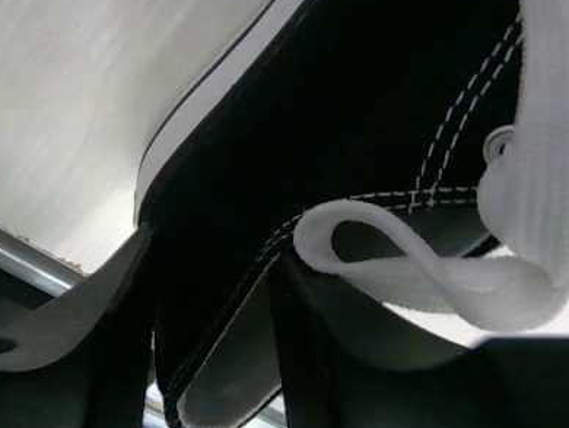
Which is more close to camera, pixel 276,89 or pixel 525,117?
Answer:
Pixel 525,117
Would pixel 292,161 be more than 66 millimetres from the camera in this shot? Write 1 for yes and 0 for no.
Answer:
1
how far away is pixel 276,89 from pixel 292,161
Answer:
About 17 millimetres
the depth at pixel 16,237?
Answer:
About 194 millimetres
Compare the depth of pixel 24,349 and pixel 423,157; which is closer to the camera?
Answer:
Pixel 24,349
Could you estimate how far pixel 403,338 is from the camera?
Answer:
About 82 millimetres
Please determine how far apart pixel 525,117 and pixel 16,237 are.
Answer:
About 170 millimetres
